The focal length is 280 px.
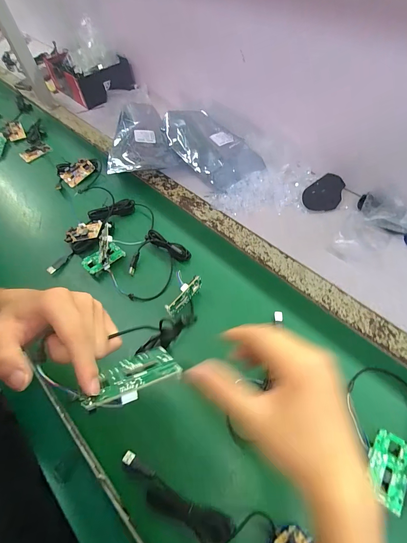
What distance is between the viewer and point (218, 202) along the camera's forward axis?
634 millimetres

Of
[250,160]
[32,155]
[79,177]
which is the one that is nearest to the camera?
[250,160]

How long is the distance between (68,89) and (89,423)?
1.17m

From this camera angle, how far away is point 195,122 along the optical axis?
2.536ft

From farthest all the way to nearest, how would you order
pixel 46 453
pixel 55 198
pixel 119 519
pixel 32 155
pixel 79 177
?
pixel 55 198 → pixel 32 155 → pixel 79 177 → pixel 46 453 → pixel 119 519

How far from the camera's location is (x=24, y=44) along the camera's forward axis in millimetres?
923

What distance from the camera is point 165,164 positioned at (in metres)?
0.70

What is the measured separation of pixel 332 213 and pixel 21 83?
135.0 cm

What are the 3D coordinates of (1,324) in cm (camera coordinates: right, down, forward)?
(-16.6, 4.3, 22.9)

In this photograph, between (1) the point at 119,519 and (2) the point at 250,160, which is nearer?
(1) the point at 119,519

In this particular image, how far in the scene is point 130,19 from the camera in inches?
39.38

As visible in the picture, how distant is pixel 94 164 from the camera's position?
74.8 cm

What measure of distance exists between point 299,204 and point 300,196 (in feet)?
0.06

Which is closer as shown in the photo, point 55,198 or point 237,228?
point 237,228

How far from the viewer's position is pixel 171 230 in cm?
62.1

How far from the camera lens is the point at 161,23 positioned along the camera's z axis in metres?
0.95

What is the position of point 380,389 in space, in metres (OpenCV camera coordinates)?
(0.260, 0.173, 0.410)

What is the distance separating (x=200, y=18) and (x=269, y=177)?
0.54 meters

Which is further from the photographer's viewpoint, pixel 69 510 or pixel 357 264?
pixel 357 264

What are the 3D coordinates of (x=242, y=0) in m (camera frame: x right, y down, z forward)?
(0.090, -0.626, 0.647)

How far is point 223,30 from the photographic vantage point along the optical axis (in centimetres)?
75.7

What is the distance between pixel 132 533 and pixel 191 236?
0.48 meters

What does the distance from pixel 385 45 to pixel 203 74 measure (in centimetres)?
65.8
